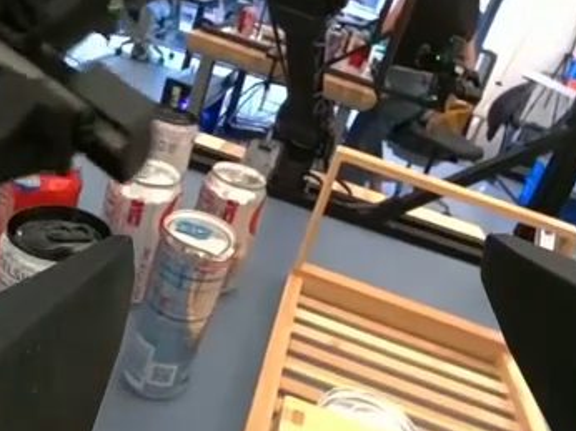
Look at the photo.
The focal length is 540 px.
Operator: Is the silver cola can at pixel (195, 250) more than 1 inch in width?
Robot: Yes.
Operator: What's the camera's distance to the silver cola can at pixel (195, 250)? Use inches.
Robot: 14.0 inches.
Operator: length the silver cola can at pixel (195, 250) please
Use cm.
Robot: 13.9 centimetres.
